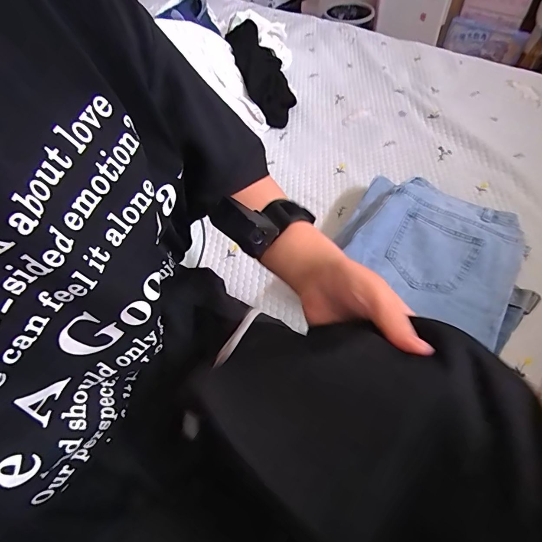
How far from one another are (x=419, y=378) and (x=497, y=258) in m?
0.411

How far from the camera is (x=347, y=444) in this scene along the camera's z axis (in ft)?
0.699

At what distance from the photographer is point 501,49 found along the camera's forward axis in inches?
59.78

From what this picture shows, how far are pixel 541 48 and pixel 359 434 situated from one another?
1.715 m

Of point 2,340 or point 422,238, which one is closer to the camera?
point 2,340

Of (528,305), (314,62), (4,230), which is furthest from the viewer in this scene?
(314,62)

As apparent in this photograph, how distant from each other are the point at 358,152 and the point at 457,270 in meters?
0.396

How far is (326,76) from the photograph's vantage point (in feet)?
3.144

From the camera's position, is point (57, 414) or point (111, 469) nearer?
point (57, 414)

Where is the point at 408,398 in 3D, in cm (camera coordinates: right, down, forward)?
(8.0, 7.5, 20.3)

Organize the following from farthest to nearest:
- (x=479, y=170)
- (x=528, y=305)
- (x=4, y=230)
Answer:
(x=479, y=170) > (x=528, y=305) > (x=4, y=230)

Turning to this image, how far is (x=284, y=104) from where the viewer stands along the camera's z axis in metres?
0.853

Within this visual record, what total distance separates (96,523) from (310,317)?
0.907ft

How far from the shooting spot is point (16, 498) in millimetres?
254

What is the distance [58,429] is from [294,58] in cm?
103.7

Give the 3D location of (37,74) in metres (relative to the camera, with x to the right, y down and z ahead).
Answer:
(-0.124, -0.105, 0.185)

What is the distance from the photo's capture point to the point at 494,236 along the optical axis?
537 millimetres

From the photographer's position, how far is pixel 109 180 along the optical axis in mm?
222

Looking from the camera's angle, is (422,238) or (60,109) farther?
(422,238)

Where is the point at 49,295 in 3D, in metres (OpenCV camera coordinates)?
(-0.140, 0.015, 0.219)

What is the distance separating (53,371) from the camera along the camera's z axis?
24.7 cm

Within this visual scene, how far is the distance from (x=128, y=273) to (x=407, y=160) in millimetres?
696

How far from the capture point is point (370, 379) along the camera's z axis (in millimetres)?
211
